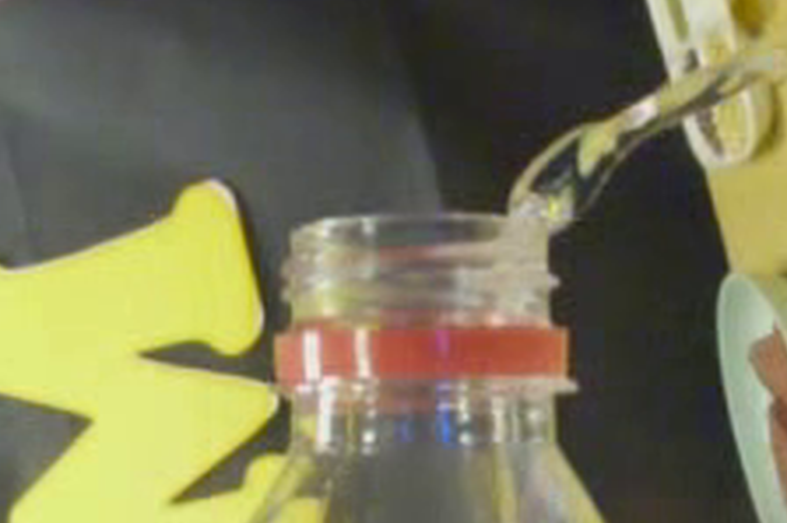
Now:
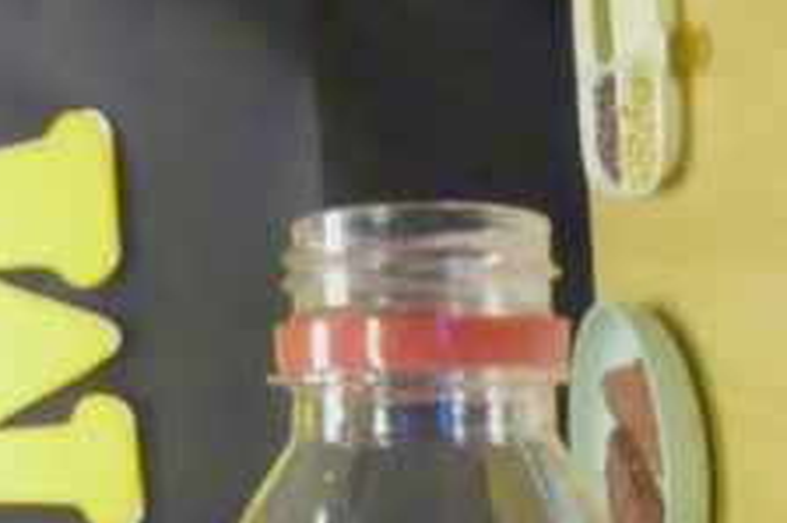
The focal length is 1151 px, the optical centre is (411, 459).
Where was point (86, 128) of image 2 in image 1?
[208, 199]
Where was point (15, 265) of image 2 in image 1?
[165, 343]
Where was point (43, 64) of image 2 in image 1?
[157, 146]
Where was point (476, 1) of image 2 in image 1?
[557, 12]
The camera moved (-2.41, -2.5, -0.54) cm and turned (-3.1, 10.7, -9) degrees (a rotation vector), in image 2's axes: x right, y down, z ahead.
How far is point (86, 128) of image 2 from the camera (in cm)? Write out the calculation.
Same point in image 1: (208, 199)
Lens distortion: too large to triangulate
Depth by eye ≈ 81.0 cm
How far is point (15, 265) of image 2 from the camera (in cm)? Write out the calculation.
Same point in image 1: (165, 343)
Lens distortion: too large to triangulate
Depth by eye ≈ 83.1 cm
